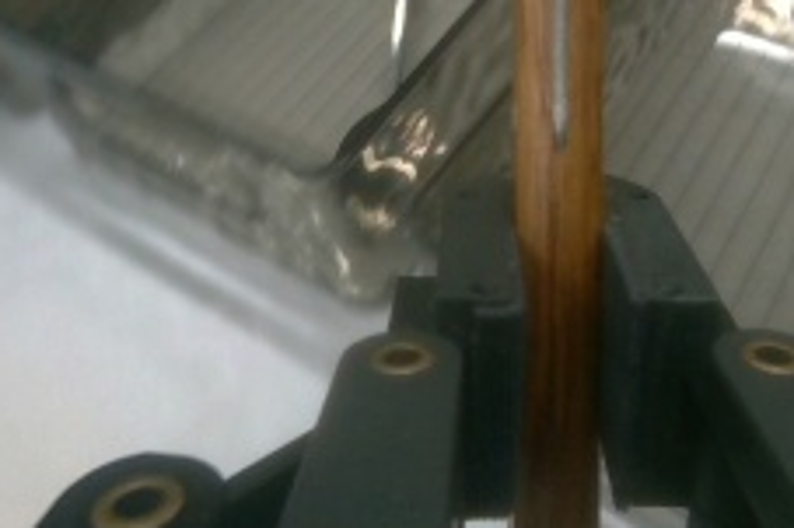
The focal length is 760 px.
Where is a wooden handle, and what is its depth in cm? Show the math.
Pixel: (557, 166)
Edges: (517, 195), (605, 196)
Span in pixels = √((605 − 517)² + (196 − 195)²) = 88 px
Actual span ≈ 1.0 cm
Distance from the camera = focal length × actual span ÷ span in pixels = 760 × 1.0 ÷ 88 = 8.6 cm
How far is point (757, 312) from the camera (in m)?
0.235
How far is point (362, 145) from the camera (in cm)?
19.0
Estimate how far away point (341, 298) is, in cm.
24.7
